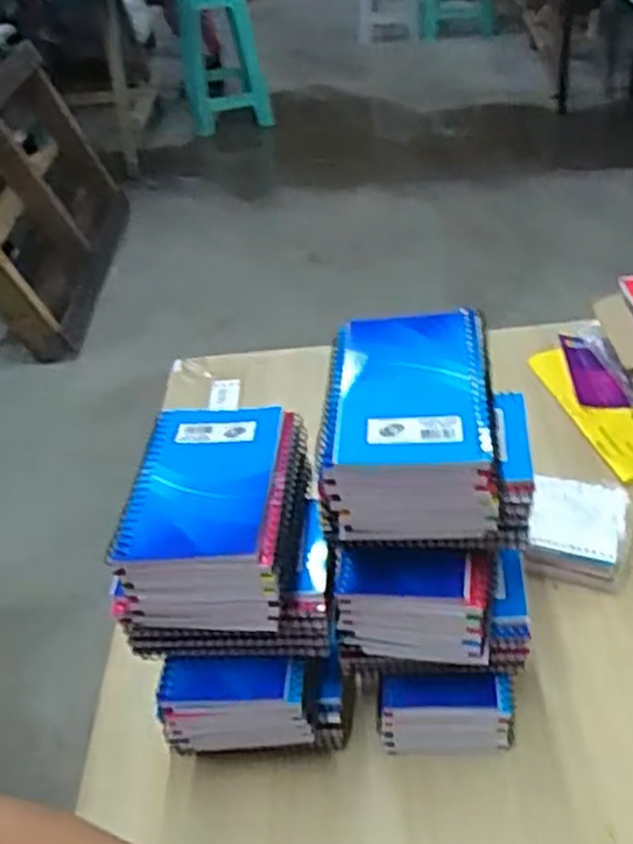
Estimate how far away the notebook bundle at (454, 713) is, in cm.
56.2
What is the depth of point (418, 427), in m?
0.435
